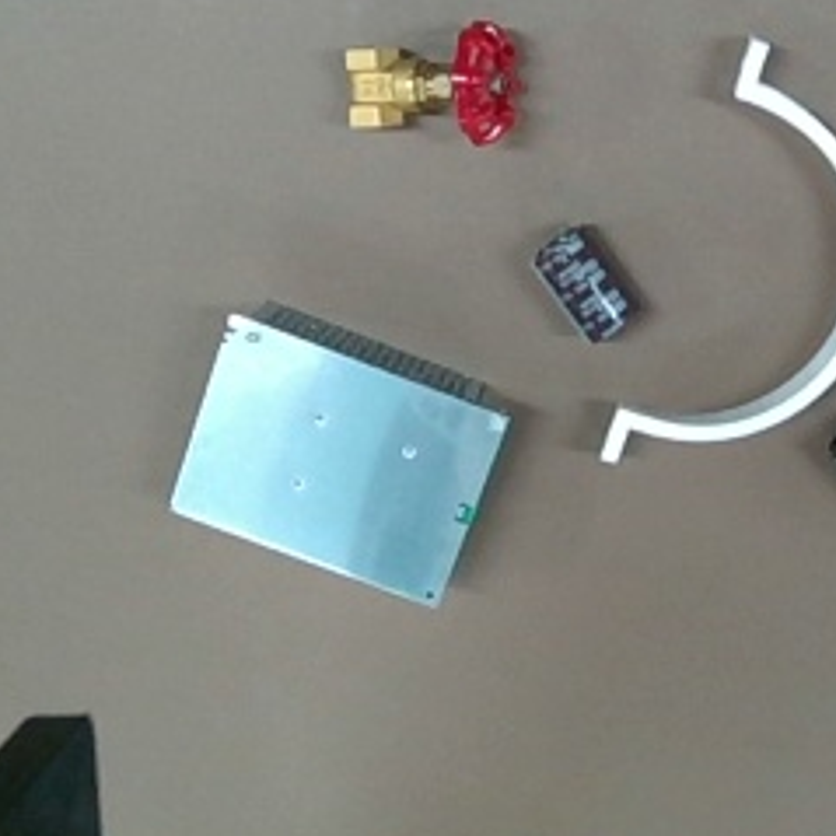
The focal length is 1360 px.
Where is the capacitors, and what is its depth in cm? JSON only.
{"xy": [585, 285], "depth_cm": 59.3}
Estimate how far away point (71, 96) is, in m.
0.611
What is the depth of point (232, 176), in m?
0.616
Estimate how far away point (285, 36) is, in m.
0.602
